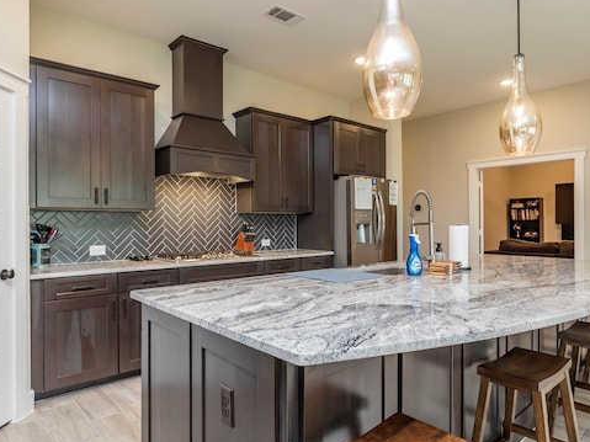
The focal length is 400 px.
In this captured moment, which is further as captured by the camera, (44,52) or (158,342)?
(44,52)

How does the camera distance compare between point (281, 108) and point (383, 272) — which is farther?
point (281, 108)

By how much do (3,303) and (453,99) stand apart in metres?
5.70

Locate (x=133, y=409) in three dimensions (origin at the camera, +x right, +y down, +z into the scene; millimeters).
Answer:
(-1090, 1269, 2635)

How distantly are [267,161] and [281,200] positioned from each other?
47 cm

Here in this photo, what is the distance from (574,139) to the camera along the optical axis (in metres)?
5.14

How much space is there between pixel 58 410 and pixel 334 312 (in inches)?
89.8

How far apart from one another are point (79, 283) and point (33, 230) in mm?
659

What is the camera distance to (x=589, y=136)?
16.5 ft

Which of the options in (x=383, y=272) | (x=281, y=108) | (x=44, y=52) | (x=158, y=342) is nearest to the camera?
(x=158, y=342)

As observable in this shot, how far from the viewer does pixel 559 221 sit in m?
8.93

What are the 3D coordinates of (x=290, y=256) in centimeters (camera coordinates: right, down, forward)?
(-6, 38, 426)

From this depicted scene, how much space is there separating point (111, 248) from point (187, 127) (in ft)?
4.35

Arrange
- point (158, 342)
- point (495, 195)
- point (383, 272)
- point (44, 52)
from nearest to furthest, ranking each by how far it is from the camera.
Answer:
point (158, 342) < point (383, 272) < point (44, 52) < point (495, 195)

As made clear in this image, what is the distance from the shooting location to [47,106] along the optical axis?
9.50 ft

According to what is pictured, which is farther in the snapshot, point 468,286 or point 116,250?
point 116,250

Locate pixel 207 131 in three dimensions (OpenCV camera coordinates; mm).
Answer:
(-865, -884, 3852)

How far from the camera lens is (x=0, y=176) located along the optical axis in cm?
231

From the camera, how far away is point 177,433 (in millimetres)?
1634

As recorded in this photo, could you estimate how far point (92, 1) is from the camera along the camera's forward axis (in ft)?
10.2

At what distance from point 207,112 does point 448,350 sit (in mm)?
3093

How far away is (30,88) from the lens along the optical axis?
2.81 meters

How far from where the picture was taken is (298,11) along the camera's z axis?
3322 millimetres
